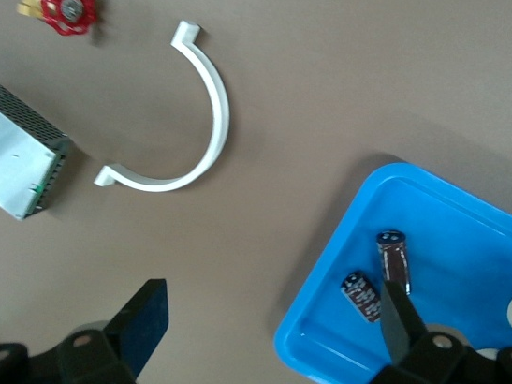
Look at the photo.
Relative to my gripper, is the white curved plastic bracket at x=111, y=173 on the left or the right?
I'd say left.
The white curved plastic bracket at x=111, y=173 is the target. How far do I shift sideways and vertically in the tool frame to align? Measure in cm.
Go 18.5 cm left and 3.2 cm up.
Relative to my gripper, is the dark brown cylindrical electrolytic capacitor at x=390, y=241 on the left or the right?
I'd say right.
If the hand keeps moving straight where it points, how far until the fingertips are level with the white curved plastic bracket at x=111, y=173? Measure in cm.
Approximately 21.8 cm.
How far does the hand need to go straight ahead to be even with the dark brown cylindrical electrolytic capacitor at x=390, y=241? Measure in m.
Approximately 0.187 m.
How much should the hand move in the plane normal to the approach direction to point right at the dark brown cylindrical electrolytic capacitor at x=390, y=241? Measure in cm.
You'd move 10.1 cm right and 3.0 cm down.
